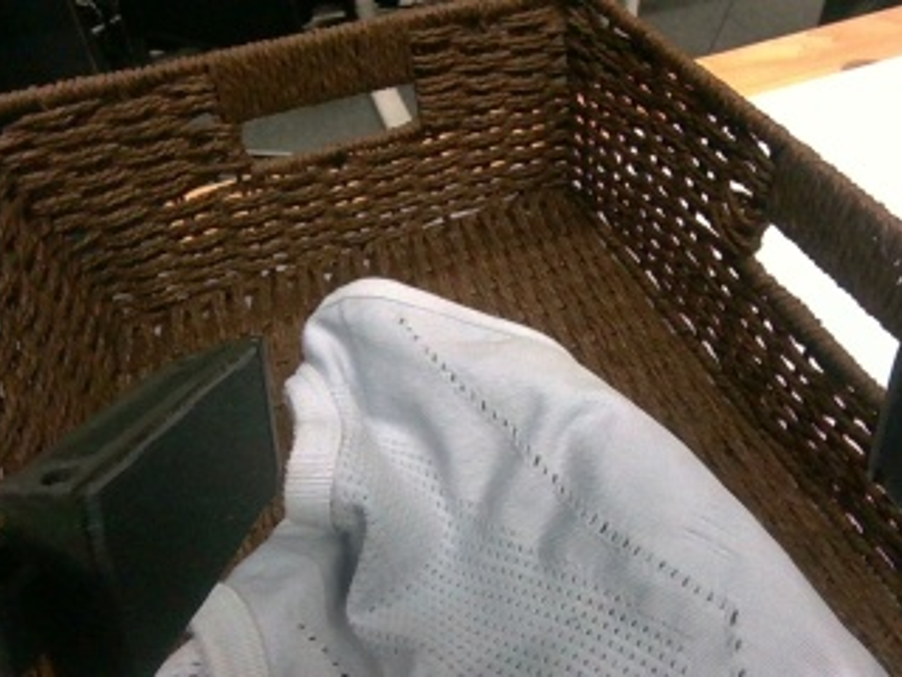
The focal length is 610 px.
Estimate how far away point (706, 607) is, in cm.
16.5
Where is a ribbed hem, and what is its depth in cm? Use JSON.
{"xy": [311, 396], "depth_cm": 21.3}
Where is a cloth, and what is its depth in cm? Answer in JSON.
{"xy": [514, 540], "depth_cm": 19.0}
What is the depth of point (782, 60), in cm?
51.1
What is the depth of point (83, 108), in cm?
23.4
